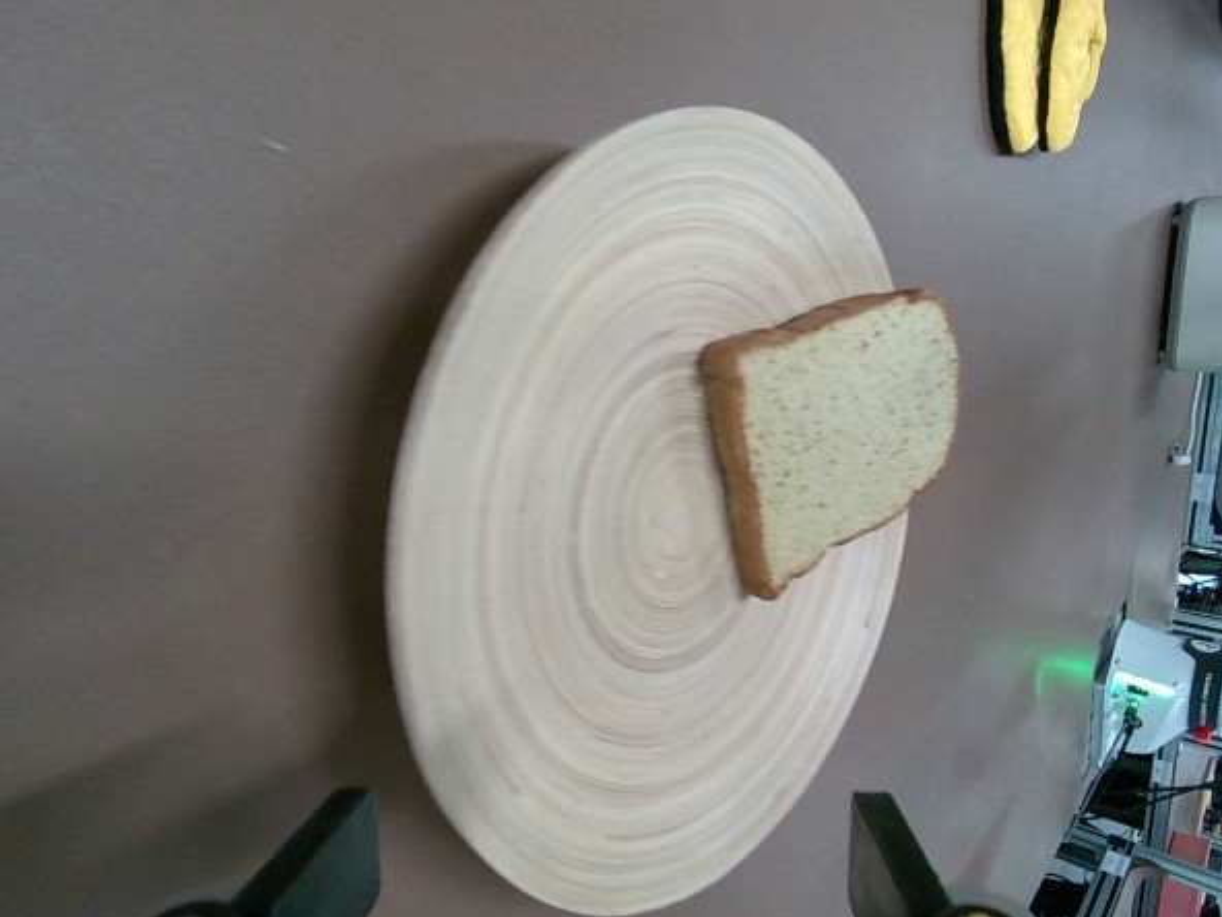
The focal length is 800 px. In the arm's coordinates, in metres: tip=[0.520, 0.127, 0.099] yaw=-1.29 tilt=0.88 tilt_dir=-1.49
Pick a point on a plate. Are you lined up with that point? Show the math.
Plate: pixel (622, 717)
Where the gripper would land if lowered vertically: (420, 703)
Error right in the image ≈ 0.097 m
Error up in the image ≈ -0.052 m
Image right, in the arm's axes = (cos(yaw), sin(yaw)) = (cos(-1.29), sin(-1.29)) = (0.277, -0.961)
Image up, in the arm's axes = (-sin(yaw), cos(yaw)) = (0.961, 0.277)
Move = error right · image right + error up · image up = 0.097 · (0.277, -0.961) + (-0.052) · (0.961, 0.277) = (-0.023, -0.108) m
New position = tip + move = (0.520, 0.127) + (-0.023, -0.108) = (0.497, 0.019) m
Length of the move = √((-0.023)² + (-0.108)²) = 0.110 m
Lined up (within 0.02 m)? 0.110 ≥ 0.02, so no
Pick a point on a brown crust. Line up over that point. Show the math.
Brown crust: pixel (723, 356)
Where the gripper would land if lowered vertically: (420, 703)
Error right in the image ≈ 0.153 m
Error up in the image ≈ 0.081 m
Image right, in the arm's axes = (cos(yaw), sin(yaw)) = (cos(-1.29), sin(-1.29)) = (0.277, -0.961)
Image up, in the arm's axes = (-sin(yaw), cos(yaw)) = (0.961, 0.277)
Move = error right · image right + error up · image up = 0.153 · (0.277, -0.961) + 0.081 · (0.961, 0.277) = (0.120, -0.125) m
New position = tip + move = (0.520, 0.127) + (0.120, -0.125) = (0.640, 0.002) m
Length of the move = √(0.120² + (-0.125)²) = 0.173 m
Lined up to begin with (within 0.02 m)? 0.173 ≥ 0.02, so no
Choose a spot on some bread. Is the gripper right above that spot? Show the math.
Bread: pixel (832, 403)
Where the gripper would land if lowered vertically: (420, 703)
Error right in the image ≈ 0.209 m
Error up in the image ≈ 0.058 m
Image right, in the arm's axes = (cos(yaw), sin(yaw)) = (cos(-1.29), sin(-1.29)) = (0.277, -0.961)
Image up, in the arm's axes = (-sin(yaw), cos(yaw)) = (0.961, 0.277)
Move = error right · image right + error up · image up = 0.209 · (0.277, -0.961) + 0.058 · (0.961, 0.277) = (0.114, -0.185) m
New position = tip + move = (0.520, 0.127) + (0.114, -0.185) = (0.634, -0.058) m
Length of the move = √(0.114² + (-0.185)²) = 0.217 m
Lined up (within 0.02 m)? 0.217 ≥ 0.02, so no
